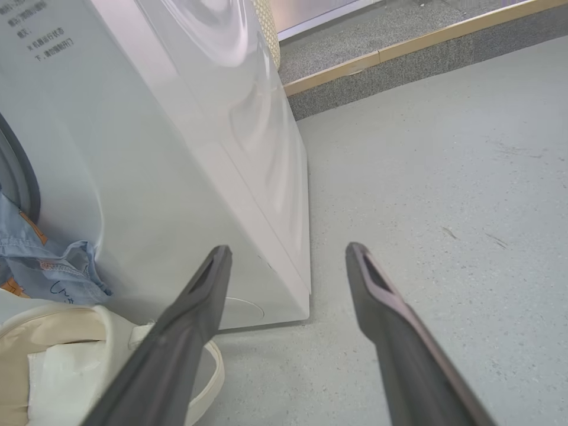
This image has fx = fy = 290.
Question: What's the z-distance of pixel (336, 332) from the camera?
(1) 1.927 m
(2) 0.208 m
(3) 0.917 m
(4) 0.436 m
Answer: (4) 0.436 m

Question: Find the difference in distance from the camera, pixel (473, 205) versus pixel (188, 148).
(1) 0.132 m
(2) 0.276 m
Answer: (2) 0.276 m

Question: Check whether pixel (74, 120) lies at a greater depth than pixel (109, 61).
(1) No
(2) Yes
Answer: (2) Yes

